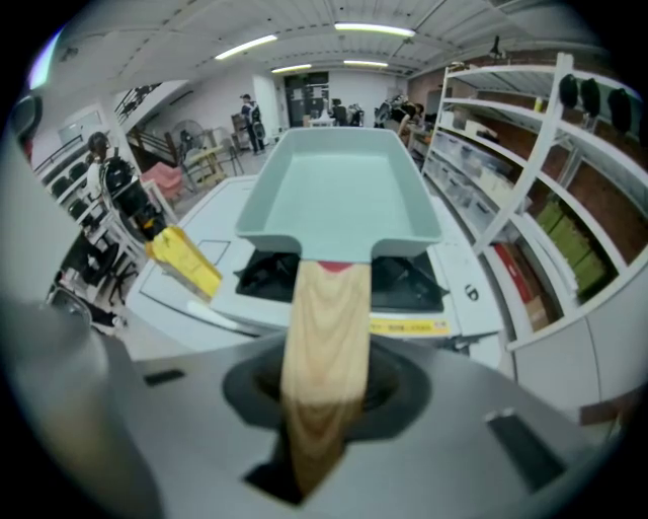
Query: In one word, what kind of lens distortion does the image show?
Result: Fisheye
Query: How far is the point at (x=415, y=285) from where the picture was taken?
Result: 5.5 inches
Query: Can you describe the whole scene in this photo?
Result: A fisheye view looks across a busy indoor workspace with white shelves on the right and people in the background. In the middle, a pale green, shallow rectangular tray or pan with a wooden-looking handle sits over a white surface. Strip lights run along the white ceiling.
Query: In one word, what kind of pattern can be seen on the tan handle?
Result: Woodgrain
